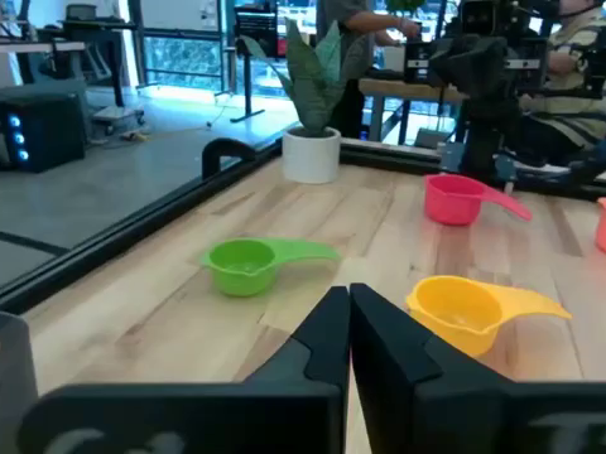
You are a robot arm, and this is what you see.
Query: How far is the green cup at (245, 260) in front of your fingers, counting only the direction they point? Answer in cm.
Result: 28.4 centimeters
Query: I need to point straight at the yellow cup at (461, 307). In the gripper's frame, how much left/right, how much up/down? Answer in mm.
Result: 122 millimeters to the right, then 128 millimeters down
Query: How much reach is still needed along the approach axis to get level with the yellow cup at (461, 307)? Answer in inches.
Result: 8.5 inches
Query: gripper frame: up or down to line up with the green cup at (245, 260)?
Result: down
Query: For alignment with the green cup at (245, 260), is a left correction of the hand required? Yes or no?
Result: yes
